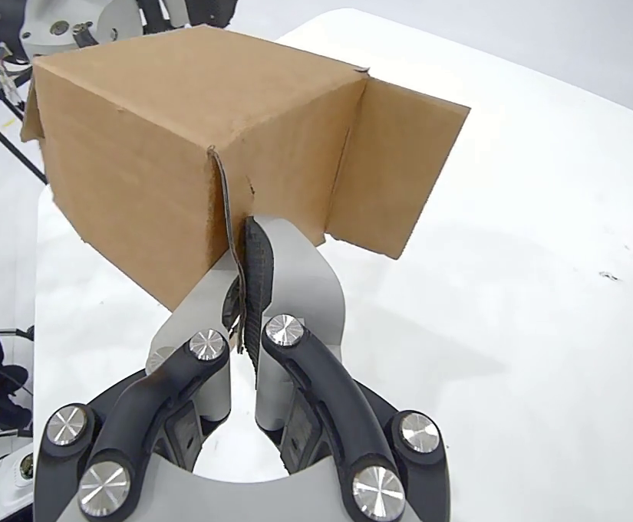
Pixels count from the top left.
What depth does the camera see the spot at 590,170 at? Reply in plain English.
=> Looking through the camera, the spot at 590,170 is about 30.8 centimetres away.
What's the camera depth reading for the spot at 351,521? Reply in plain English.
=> The estimated depth of the spot at 351,521 from the camera is 5.9 centimetres.
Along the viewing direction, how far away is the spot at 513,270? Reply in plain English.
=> The spot at 513,270 sits 28.2 centimetres from the camera.
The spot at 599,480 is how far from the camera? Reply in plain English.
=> From the viewpoint of this photo, the spot at 599,480 is 20.8 centimetres away.
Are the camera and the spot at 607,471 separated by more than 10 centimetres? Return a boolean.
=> true
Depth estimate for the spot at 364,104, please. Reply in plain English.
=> The spot at 364,104 is at a depth of 14.4 centimetres.
